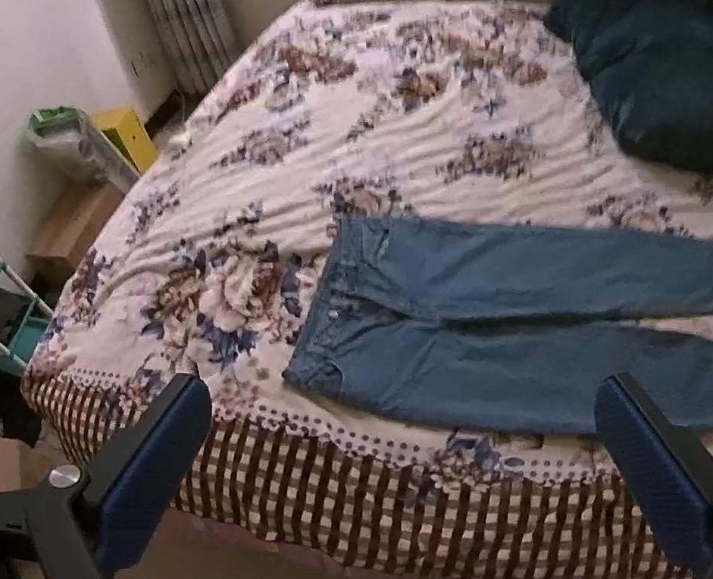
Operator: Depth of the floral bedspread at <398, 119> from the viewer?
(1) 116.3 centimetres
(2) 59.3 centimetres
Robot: 1
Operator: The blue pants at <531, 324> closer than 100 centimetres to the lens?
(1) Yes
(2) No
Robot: 1
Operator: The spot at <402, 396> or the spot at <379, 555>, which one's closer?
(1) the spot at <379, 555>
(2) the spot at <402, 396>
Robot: 1
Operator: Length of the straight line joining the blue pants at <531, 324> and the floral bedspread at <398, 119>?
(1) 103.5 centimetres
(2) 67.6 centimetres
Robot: 2
